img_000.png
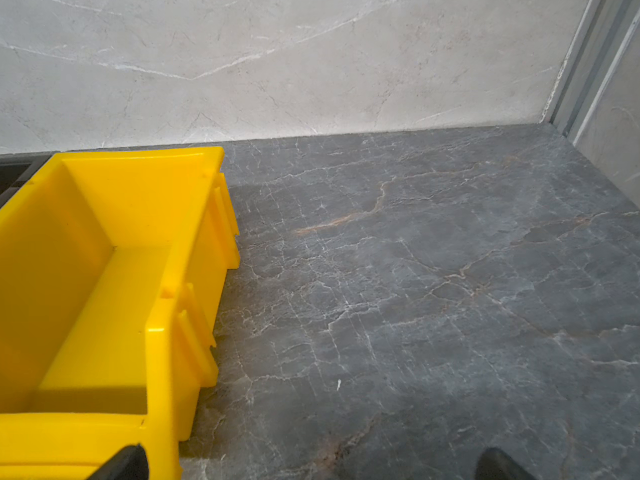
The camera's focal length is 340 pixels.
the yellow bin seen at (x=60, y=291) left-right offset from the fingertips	Left 15.8 centimetres.
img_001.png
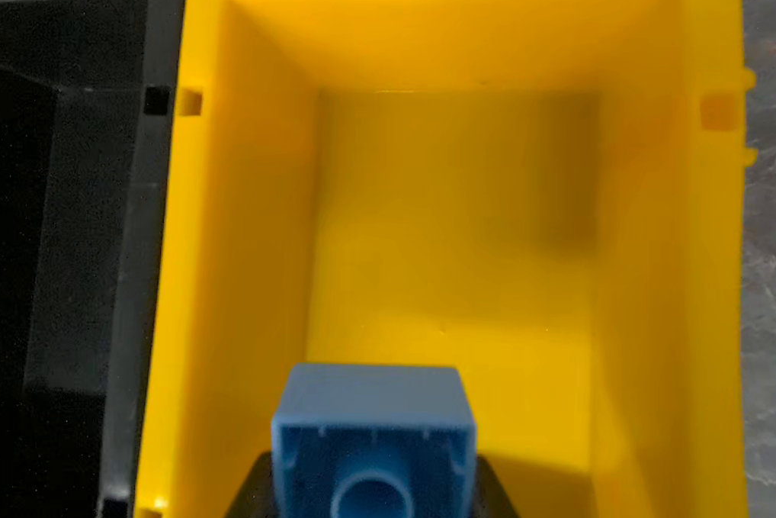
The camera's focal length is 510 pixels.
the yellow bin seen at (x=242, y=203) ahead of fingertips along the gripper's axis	5.4 centimetres.
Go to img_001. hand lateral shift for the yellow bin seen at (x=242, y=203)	Left 3.2 centimetres.
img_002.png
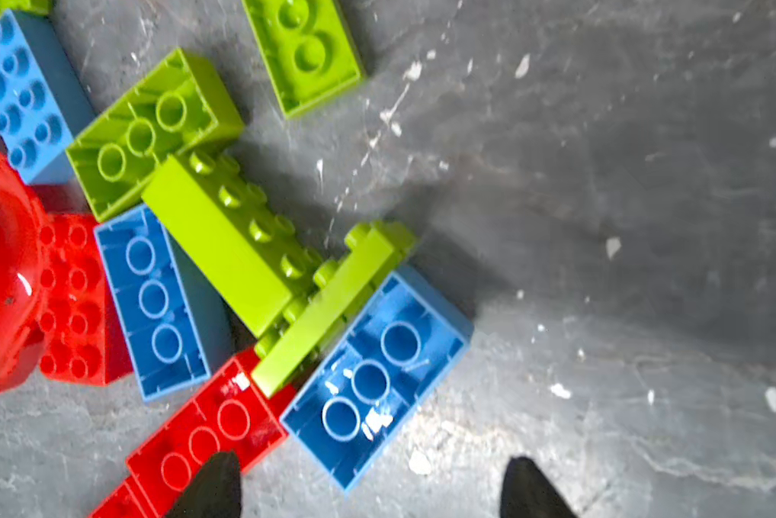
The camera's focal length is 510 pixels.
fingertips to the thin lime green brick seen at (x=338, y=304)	6.5 centimetres.
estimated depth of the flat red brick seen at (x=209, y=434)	18.5 centimetres.
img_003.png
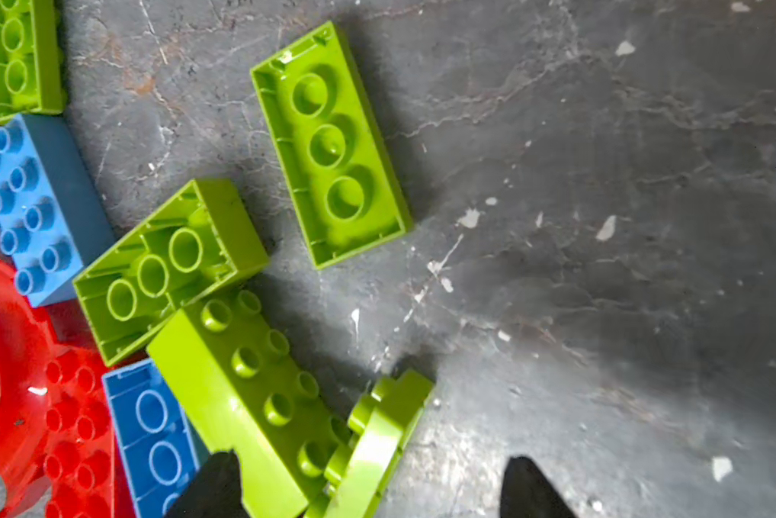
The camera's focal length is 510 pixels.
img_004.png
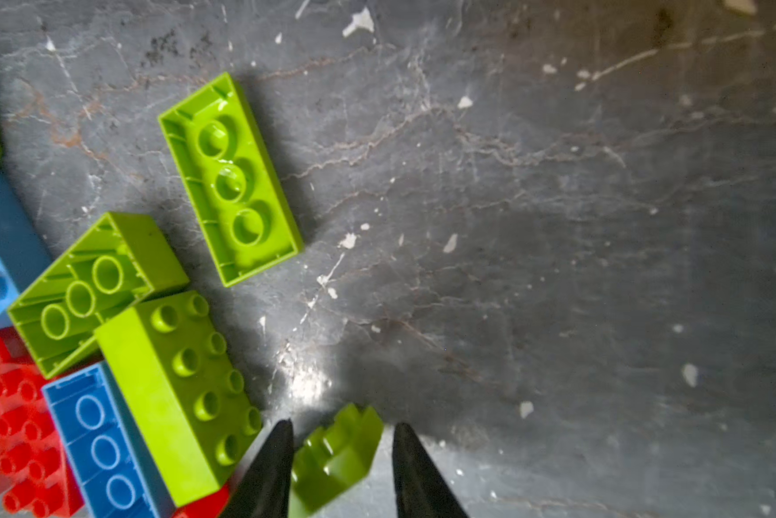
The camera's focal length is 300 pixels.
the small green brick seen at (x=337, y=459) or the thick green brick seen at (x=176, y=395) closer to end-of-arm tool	The small green brick.
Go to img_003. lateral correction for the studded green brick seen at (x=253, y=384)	Left 3.4 centimetres.
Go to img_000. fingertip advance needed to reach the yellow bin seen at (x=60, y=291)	12.5 centimetres.
